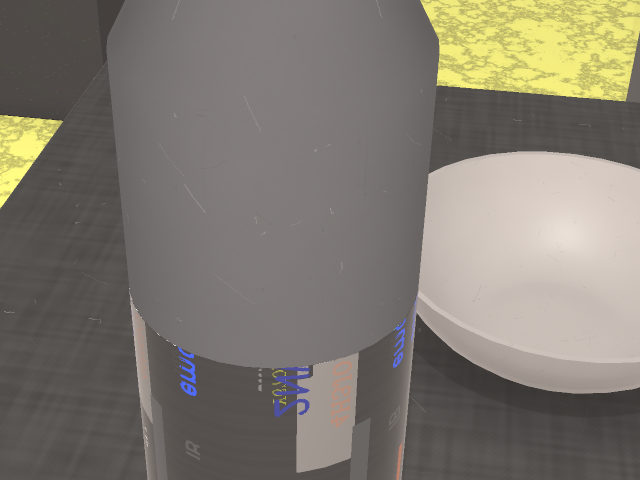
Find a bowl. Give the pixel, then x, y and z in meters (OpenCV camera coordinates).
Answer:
(536, 268), at (0.118, 0.015, 0.596)

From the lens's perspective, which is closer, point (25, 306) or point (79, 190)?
point (25, 306)

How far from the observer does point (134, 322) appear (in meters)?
0.327

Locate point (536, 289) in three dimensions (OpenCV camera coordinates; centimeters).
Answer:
(11.5, 2.6, 58.3)

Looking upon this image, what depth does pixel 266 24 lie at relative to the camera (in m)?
0.253

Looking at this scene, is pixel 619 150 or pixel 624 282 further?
pixel 619 150

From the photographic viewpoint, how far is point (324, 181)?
10.55 inches

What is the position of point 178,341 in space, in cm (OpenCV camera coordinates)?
(-3.9, 2.8, 30.4)

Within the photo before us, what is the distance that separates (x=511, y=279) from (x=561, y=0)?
2248 mm

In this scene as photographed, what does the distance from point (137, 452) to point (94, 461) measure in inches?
0.74

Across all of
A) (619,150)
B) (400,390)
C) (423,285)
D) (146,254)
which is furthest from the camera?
(619,150)

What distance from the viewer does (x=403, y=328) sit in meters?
0.320

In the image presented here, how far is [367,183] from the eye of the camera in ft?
0.901

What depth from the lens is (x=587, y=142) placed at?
72.5cm

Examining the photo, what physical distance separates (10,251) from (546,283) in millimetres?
295

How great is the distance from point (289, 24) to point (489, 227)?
36.3cm

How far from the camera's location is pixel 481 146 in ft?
2.353

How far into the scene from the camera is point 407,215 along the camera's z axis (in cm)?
29.4
